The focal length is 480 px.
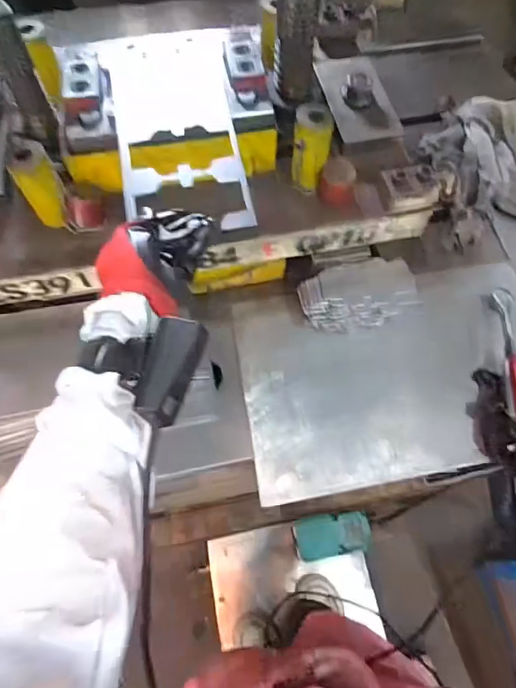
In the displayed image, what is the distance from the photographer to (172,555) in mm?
1274

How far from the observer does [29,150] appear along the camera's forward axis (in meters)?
0.47

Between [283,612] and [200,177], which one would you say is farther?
[283,612]

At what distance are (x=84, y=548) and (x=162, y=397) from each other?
0.305 ft

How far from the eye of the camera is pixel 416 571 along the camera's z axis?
4.544 ft

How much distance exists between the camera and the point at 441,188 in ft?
1.80

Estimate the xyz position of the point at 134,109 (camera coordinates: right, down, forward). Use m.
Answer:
(-0.135, -0.256, 0.504)

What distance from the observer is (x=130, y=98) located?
1.679 feet

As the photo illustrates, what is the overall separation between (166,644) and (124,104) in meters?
1.22

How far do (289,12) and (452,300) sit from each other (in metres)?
0.41

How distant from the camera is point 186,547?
128.6cm

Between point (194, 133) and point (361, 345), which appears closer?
point (194, 133)

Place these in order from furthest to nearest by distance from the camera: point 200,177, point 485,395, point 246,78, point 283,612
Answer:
point 283,612, point 485,395, point 246,78, point 200,177

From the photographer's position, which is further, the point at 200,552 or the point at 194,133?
the point at 200,552

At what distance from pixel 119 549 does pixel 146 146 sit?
0.38 metres

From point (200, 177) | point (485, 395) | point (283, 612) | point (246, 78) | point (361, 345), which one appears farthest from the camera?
point (283, 612)

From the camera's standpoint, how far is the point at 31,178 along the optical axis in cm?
48.7

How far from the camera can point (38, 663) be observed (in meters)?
0.23

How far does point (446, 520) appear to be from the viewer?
53.87 inches

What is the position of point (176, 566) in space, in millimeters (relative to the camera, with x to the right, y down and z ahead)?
(-204, 554, 1273)

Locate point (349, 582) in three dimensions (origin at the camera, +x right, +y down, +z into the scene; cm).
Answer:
(22.6, 57.9, 122.8)

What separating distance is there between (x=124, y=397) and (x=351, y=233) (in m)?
0.36

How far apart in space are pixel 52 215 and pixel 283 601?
1083 millimetres
